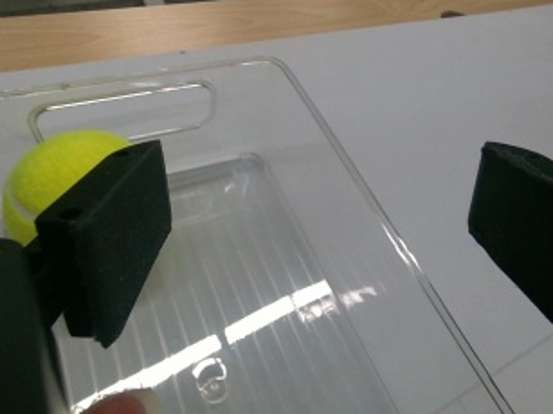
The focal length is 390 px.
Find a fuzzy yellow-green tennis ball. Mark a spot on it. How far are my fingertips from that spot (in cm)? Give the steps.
Where the fingertips would meet: pixel (312, 181), depth ≈ 10.8 cm
Fuzzy yellow-green tennis ball: pixel (63, 157), depth ≈ 16.1 cm
Ahead = object depth - fingertip depth = 16.1 - 10.8 = 5.3 cm
Right of the fingertips ≈ -10.1 cm
Down from the fingertips ≈ -1.2 cm
Distance = √(ahead² + right² + down²) = √(5.3² + (-10.1)² + (-1.2)²) = 11.5 cm
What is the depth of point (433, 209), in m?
0.265
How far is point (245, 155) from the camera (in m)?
0.262
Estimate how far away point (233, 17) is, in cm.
39.2
